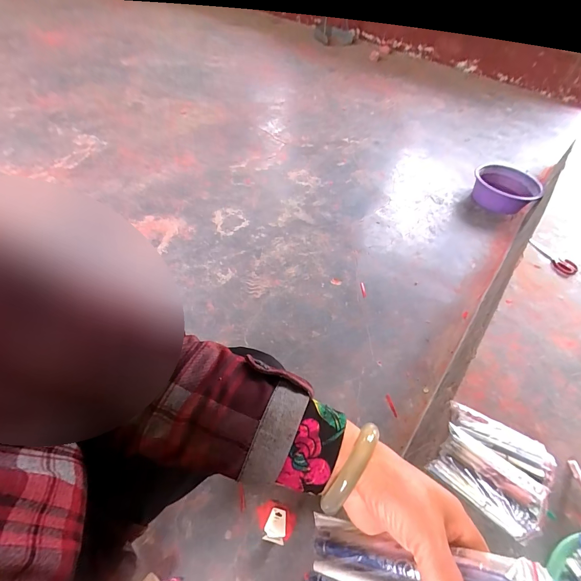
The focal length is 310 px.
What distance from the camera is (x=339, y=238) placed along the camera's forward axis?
118.0cm

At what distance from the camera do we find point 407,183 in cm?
146.3

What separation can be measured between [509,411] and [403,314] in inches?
16.17

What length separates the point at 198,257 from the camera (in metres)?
1.112

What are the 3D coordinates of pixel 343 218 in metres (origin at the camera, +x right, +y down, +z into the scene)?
(0.217, -0.294, 1.262)

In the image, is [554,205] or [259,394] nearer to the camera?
[259,394]

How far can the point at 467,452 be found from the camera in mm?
536

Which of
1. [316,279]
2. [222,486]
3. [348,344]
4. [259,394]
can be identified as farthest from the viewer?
[316,279]

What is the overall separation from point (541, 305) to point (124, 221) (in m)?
1.477

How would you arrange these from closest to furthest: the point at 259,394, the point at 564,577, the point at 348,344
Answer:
the point at 259,394 → the point at 564,577 → the point at 348,344

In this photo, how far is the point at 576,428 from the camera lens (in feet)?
2.053

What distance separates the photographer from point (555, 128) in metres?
1.968

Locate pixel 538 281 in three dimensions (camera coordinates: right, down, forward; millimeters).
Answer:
(703, -27, 880)

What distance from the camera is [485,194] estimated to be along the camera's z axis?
1388 millimetres

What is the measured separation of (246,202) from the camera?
1298 mm

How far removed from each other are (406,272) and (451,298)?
17.0 cm

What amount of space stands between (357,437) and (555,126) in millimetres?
2656

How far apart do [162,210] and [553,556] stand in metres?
1.463

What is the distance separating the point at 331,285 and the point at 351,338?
0.203 metres

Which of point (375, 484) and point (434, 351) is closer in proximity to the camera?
point (375, 484)

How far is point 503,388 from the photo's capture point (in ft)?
2.198

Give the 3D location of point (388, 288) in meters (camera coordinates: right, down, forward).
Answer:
(0.333, -0.006, 1.055)
